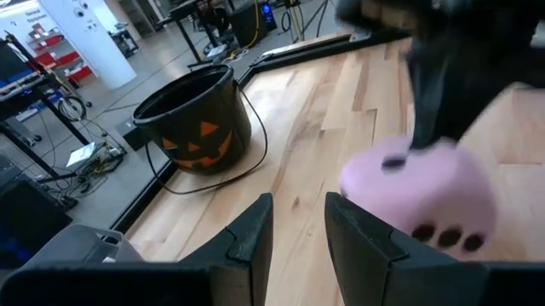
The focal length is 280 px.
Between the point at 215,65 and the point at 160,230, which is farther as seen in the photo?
the point at 215,65

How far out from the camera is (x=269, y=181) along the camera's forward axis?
0.41m

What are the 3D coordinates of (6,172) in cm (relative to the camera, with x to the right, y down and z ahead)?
(-197.3, 11.9, 200.6)

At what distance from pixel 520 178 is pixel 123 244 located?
425mm

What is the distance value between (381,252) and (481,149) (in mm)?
326

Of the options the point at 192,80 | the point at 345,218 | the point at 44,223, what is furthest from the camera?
the point at 44,223

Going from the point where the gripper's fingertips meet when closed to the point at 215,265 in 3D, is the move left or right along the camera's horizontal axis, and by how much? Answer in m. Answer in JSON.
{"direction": "left", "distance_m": 0.018}

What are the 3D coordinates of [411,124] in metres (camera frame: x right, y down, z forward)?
(0.191, -0.044, 0.385)

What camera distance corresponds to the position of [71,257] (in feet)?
1.14

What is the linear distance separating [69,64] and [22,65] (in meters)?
2.03

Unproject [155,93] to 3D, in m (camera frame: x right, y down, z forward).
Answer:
(-0.221, -0.116, 0.507)

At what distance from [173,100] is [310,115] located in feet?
0.86

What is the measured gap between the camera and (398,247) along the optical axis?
0.06 metres

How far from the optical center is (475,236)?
0.599ft

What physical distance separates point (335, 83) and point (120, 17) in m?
6.01

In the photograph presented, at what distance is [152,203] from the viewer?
1.556 feet

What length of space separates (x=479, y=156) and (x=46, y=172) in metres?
4.08

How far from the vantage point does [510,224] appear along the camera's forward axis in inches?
9.34

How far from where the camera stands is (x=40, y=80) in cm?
246.8

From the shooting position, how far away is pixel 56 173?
10.107 feet

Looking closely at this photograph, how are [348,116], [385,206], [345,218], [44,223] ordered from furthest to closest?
[44,223]
[348,116]
[385,206]
[345,218]

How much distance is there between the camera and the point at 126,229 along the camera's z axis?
44.1 centimetres

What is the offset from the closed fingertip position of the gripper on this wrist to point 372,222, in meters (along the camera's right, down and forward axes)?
(0.017, 0.000, -0.032)

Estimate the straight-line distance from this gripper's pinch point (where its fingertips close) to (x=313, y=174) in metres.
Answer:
0.28

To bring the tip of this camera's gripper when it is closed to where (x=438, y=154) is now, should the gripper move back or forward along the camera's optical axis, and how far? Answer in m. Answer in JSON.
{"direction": "forward", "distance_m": 0.074}

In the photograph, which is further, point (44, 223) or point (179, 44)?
point (179, 44)
